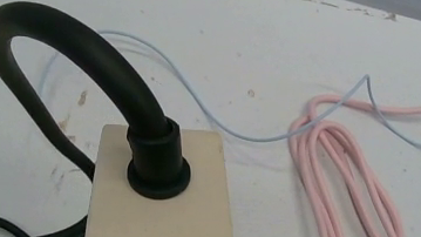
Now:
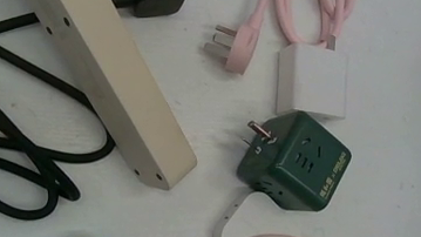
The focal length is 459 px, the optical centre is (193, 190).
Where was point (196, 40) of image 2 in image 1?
out of view
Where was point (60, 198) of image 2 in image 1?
out of view
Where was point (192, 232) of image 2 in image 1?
out of view
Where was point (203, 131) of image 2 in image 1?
out of view
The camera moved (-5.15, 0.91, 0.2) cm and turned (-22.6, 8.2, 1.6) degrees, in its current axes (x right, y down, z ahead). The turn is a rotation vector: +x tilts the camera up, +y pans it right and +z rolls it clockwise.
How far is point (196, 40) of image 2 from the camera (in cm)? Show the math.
Same point in image 1: out of view, so can't triangulate
Estimated depth ≈ 35.9 cm
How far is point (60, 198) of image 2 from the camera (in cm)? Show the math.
Same point in image 1: out of view, so can't triangulate
Estimated depth ≈ 31.7 cm
